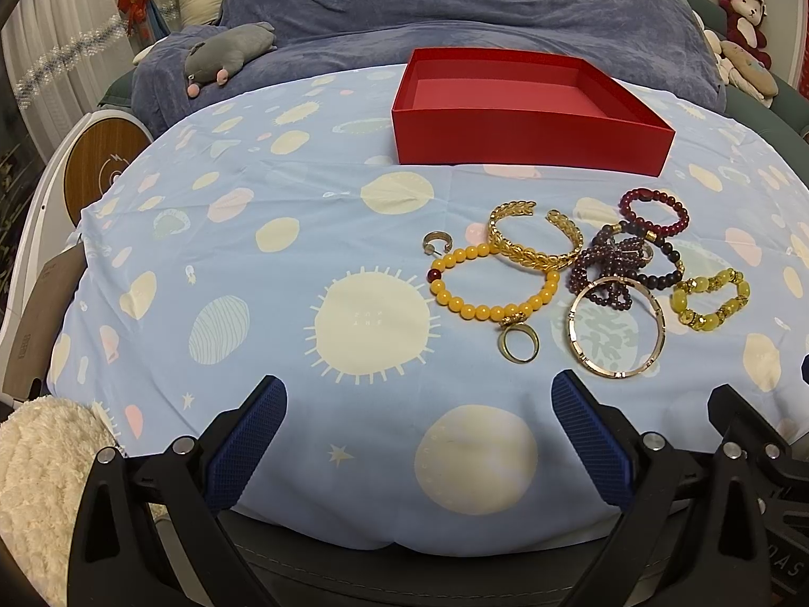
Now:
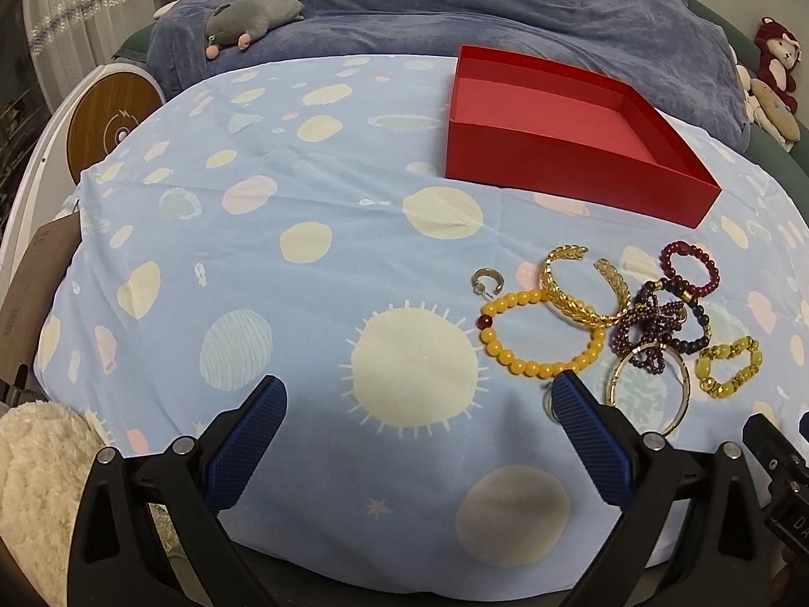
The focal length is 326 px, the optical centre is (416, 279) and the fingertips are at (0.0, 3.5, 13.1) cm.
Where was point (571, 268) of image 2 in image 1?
[521, 223]
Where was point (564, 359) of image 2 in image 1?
[517, 301]
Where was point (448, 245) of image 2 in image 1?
[400, 218]
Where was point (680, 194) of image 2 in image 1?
[634, 143]
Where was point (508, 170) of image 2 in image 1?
[456, 148]
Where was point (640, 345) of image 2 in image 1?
[598, 280]
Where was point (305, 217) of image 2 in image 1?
[277, 214]
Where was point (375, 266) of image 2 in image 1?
[335, 244]
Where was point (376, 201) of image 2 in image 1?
[337, 192]
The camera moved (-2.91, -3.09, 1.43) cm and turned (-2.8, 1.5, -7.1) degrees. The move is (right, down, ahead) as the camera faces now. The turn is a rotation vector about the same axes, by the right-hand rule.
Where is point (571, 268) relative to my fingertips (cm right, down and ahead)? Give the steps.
Match in image 1: (521, 223)
Lens distortion: too large to triangulate
Depth by eye ≈ 18.5 cm
Right of the camera ≈ 9.5 cm
Down from the camera ≈ -0.7 cm
Offset = (right, down, depth) − fingertips = (9.5, -0.7, 18.5) − (0.0, 3.5, 13.1) = (9.5, -4.2, 5.4) cm
Between the fingers? no
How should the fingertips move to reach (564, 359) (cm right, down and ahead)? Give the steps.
Match in image 1: (517, 301)
Lens distortion: too large to triangulate
Depth by eye ≈ 15.1 cm
Right of the camera ≈ 7.6 cm
Down from the camera ≈ 4.1 cm
Offset = (right, down, depth) − fingertips = (7.6, 4.1, 15.1) − (0.0, 3.5, 13.1) = (7.6, 0.6, 2.0) cm
Between the fingers? no
